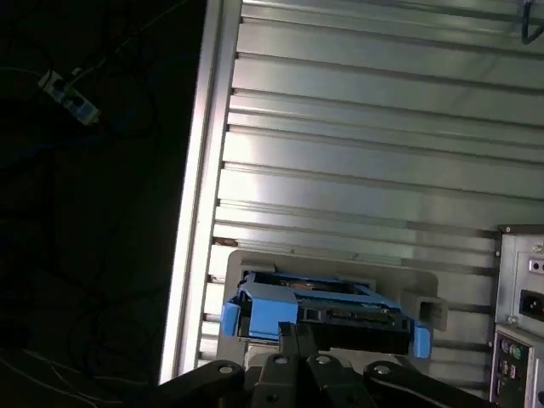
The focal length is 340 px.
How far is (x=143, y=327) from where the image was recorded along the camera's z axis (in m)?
1.172

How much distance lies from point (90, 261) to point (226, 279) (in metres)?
1.023

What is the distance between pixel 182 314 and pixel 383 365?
0.279 meters

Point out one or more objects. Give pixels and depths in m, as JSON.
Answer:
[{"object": "pale grey holder", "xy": [340, 265], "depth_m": 0.348}, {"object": "ribbed metal table", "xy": [382, 153], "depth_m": 0.358}, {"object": "disk", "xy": [319, 315], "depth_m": 0.196}]

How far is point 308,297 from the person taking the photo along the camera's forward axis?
0.219 m

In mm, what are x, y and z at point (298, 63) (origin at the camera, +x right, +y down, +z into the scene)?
(29, -157, 361)

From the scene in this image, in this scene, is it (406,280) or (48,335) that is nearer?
(406,280)

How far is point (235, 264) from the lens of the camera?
0.343 metres

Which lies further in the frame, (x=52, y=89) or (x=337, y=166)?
(x=52, y=89)

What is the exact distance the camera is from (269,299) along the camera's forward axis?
0.637 ft

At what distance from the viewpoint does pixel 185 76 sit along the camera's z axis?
1.211 metres

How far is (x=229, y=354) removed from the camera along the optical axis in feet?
1.109

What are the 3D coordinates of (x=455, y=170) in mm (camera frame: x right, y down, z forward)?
(197, -41, 359)

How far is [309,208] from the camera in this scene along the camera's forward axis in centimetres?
35.6

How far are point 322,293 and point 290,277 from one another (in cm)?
8.0

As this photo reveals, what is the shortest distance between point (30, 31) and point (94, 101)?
1.100 ft

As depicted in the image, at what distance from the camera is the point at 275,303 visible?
0.192 metres

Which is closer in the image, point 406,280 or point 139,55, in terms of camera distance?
point 406,280
